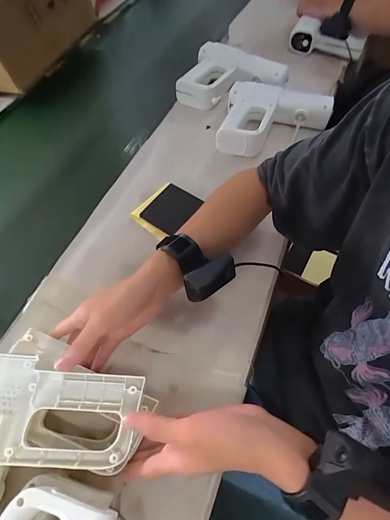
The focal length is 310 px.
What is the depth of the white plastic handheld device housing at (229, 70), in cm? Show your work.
Opposite edges: (177, 80), (287, 80)
Actual size ≈ 25.0 cm
Size in the image = 287 - 177 = 110 px
Depth = focal length * actual size / size in the image = 310 * 25.0 / 110 = 70.5 cm
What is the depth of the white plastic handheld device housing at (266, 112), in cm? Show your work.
Opposite edges: (224, 120), (329, 119)
Actual size ≈ 21.3 cm
Size in the image = sqrt((329 - 224)^2 + (120 - 119)^2) = 105 px
Depth = focal length * actual size / size in the image = 310 * 21.3 / 105 = 62.9 cm
